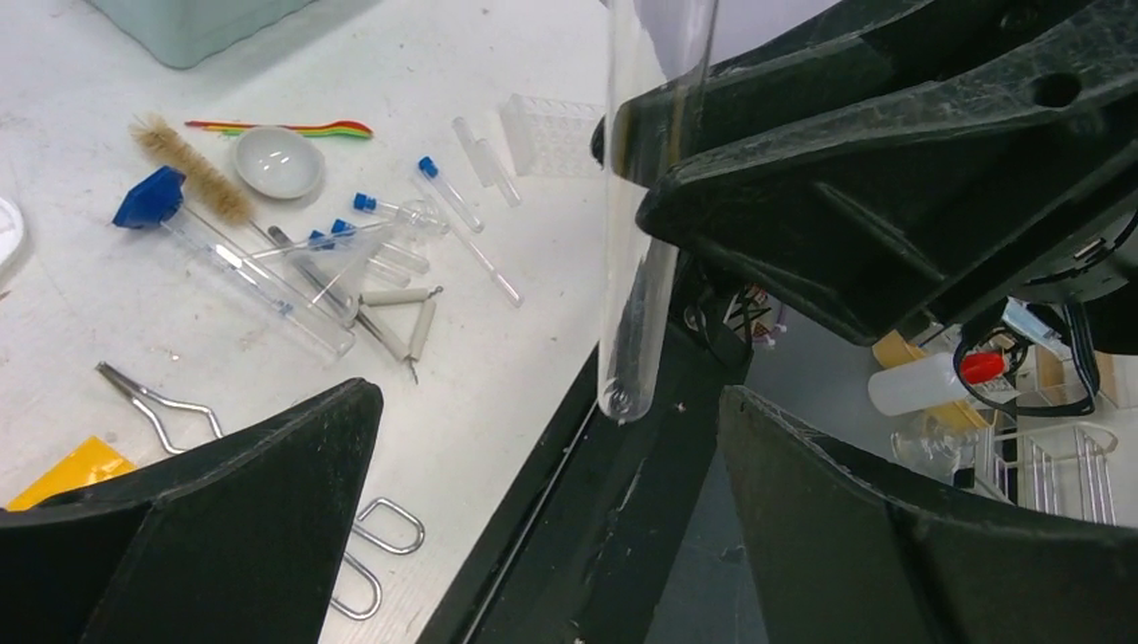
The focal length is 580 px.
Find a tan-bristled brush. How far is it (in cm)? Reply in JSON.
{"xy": [168, 148], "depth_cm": 41.8}
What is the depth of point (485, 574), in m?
0.44
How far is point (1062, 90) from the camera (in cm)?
10.6
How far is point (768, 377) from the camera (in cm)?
67.5
